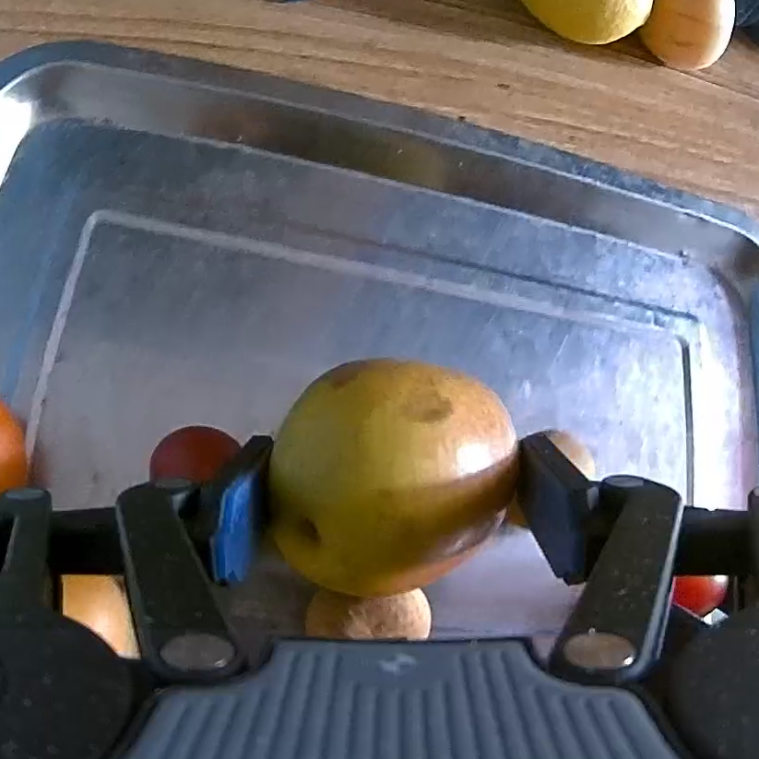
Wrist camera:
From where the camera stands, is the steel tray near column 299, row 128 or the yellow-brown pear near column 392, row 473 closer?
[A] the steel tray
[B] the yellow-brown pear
B
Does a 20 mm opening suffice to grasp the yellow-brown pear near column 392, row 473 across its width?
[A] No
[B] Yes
A
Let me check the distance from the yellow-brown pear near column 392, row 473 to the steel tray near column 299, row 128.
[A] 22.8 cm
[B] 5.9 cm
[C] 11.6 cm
C
